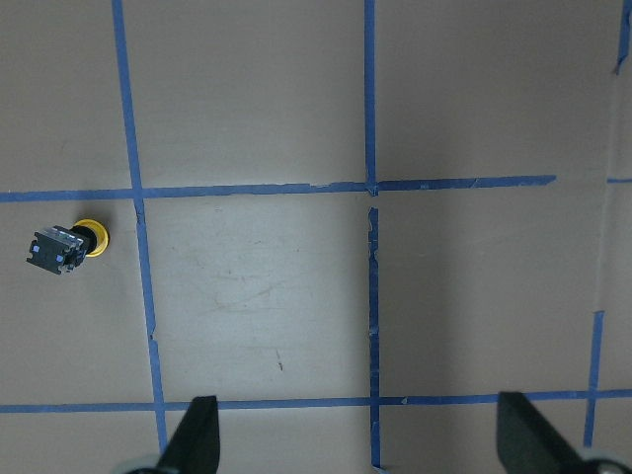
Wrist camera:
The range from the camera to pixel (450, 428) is 52.8 centimeters.
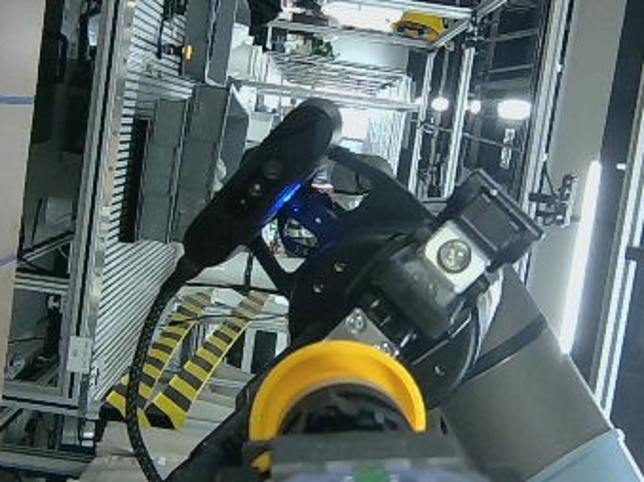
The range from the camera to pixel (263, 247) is 36.4 centimeters.
